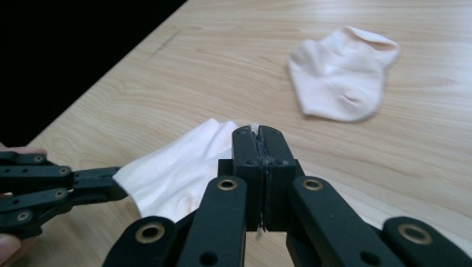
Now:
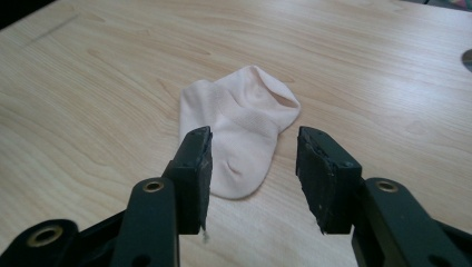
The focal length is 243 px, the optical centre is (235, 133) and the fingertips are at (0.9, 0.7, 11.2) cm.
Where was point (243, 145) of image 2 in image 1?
[354, 82]
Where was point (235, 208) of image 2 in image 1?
[360, 128]
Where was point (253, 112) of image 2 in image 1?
[356, 58]
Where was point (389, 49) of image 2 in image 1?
out of view
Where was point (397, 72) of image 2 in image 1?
out of view
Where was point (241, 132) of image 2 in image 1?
[350, 73]
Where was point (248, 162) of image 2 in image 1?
[363, 93]
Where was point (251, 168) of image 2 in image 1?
[366, 96]
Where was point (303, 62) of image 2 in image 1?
[390, 16]
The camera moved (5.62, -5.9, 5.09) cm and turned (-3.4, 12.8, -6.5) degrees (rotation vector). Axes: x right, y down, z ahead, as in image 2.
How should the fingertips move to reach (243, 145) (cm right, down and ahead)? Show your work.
In image 1: (354, 82)
Lens distortion: small
Corrected for the turn = (354, 82) rotated by (3.4, -12.8, 6.5) degrees = (299, 81)
Parallax in y = 81 - 145 = -64 px
Pixels from centre = 81 - 133 = -52 px
Depth = (focal length · move down - pixels from centre · move ahead) / parallax = (243 · (-5.9) - (-52) · 5.09) / (-64) = (-1433.7 - (-264.68)) / (-64) = -1169.02 / (-64) = 18.3 cm
Right of the camera = (x - centre x) · depth / focal length = (243 - 235) · 18.3 / 243 = 0.6 cm
Down from the camera = (y - centre y) · depth / focal length = (145 - 133) · 18.3 / 243 = 0.9 cm
Offset = (right, down, depth) - fingertips = (0.6, 0.9, 18.3) - (0.9, 0.7, 11.2) = (-0.3, 0.2, 7.1) cm
Between the fingers? no
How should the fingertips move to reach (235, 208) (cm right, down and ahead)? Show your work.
In image 1: (360, 128)
Lens distortion: small
Corrected for the turn = (360, 128) rotated by (3.4, -12.8, 6.5) degrees = (298, 125)
Parallax in y = 125 - 208 = -83 px
Pixels from centre = 125 - 133 = -8 px
Depth = (focal length · move down - pixels from centre · move ahead) / parallax = (243 · (-5.9) - (-8) · 5.09) / (-83) = (-1433.7 - (-40.72)) / (-83) = -1392.98 / (-83) = 16.8 cm
Right of the camera = (x - centre x) · depth / focal length = (235 - 235) · 16.8 / 243 = 0.0 cm
Down from the camera = (y - centre y) · depth / focal length = (208 - 133) · 16.8 / 243 = 5.2 cm
Offset = (right, down, depth) - fingertips = (0.0, 5.2, 16.8) - (0.9, 0.7, 11.2) = (-0.9, 4.5, 5.6) cm
Between the fingers? no
